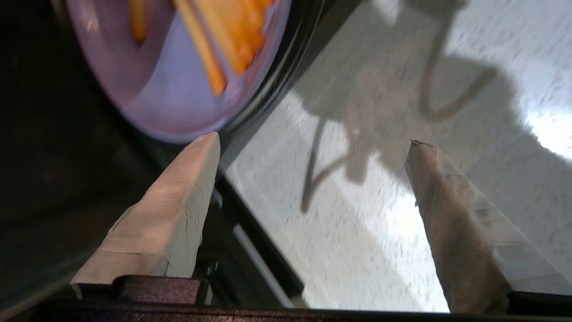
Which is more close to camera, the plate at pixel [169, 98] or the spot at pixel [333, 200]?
plate at pixel [169, 98]
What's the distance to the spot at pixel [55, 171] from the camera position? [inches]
9.9
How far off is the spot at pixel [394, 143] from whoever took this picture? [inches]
8.2
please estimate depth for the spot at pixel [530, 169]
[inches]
6.7
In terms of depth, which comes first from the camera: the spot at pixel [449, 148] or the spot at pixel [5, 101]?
spot at pixel [449, 148]
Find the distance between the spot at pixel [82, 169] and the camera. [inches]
10.3
